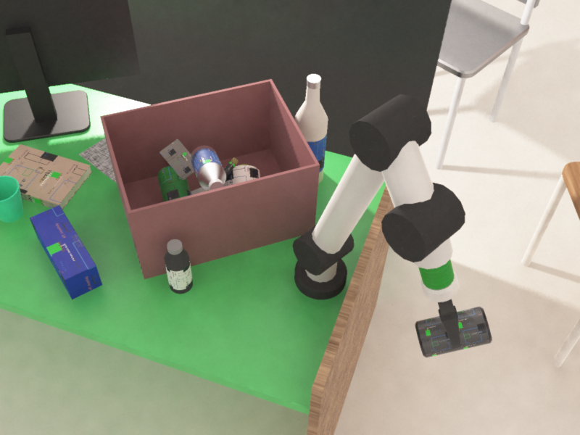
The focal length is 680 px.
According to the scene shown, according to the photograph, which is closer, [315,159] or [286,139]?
[315,159]

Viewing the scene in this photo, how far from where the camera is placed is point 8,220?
1.57 m

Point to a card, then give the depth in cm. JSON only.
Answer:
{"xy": [178, 159], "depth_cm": 157.2}

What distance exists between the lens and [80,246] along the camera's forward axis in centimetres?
145.0

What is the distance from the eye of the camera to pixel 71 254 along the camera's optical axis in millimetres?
1435

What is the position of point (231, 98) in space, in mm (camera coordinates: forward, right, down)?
(1588, -136, -278)

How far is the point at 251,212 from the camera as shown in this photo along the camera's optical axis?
1.45 meters

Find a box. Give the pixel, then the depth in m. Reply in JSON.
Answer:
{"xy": [66, 251], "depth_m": 1.439}

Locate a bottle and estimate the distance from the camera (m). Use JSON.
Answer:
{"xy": [178, 267], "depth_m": 1.394}

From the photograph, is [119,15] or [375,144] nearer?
[375,144]

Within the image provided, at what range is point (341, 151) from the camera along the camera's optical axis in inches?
83.94

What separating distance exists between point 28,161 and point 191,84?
0.64 metres

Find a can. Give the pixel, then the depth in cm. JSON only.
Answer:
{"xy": [467, 330], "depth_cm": 117.4}

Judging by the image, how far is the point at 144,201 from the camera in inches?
64.17

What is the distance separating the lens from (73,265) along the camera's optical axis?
1417 mm

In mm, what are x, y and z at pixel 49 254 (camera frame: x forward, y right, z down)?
(1436, -506, 77)

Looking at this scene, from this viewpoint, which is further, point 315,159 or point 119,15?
point 119,15

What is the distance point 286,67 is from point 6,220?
871 mm

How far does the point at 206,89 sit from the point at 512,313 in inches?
47.50

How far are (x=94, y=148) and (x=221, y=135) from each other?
344 millimetres

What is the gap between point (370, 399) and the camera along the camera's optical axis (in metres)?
1.98
